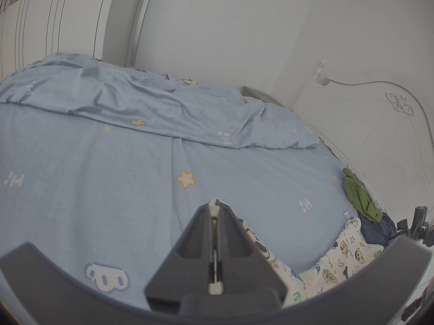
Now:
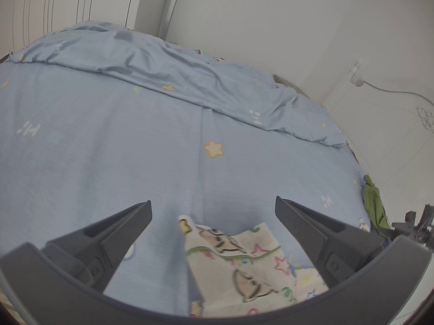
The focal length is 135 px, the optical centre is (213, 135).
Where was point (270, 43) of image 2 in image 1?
[236, 56]
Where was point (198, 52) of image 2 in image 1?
[166, 77]
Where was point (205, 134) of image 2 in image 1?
[176, 166]
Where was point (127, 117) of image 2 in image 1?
[101, 160]
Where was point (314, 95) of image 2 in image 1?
[284, 99]
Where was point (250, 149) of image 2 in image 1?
[221, 172]
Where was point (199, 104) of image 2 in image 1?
[168, 135]
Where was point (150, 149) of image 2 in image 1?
[127, 190]
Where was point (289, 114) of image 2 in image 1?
[257, 128]
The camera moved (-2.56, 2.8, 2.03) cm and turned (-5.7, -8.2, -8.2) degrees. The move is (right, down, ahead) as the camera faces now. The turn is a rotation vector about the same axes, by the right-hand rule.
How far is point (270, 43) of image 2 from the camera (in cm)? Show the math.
In image 1: (236, 56)
Lens distortion: too large to triangulate
Estimated depth ≈ 108.0 cm
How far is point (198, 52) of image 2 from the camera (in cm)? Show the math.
In image 1: (166, 77)
Lens distortion: too large to triangulate
Estimated depth ≈ 63.7 cm
